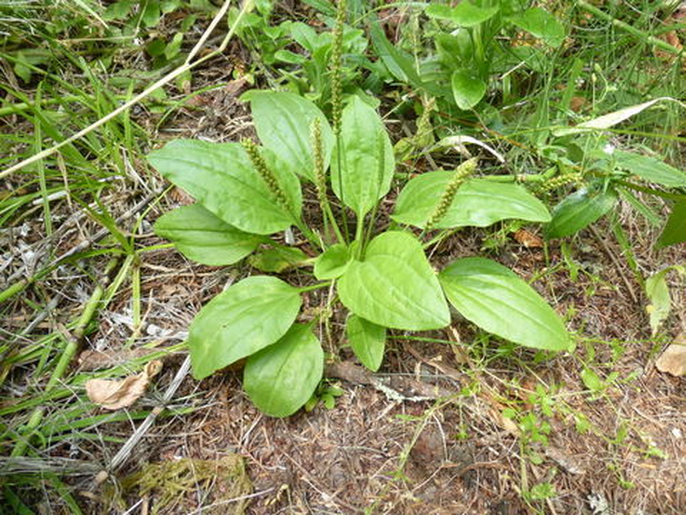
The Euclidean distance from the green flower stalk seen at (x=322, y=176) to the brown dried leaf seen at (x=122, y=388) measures 18.4 centimetres.
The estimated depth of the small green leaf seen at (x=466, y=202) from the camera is 41.6 centimetres.
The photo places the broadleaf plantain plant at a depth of 43.6 centimetres.
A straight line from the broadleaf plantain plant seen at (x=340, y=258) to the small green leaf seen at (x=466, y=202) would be 9.3 centimetres long.
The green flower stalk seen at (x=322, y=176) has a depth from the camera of 39.6 centimetres.
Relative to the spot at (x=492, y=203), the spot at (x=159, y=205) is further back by 7.6 centimetres.
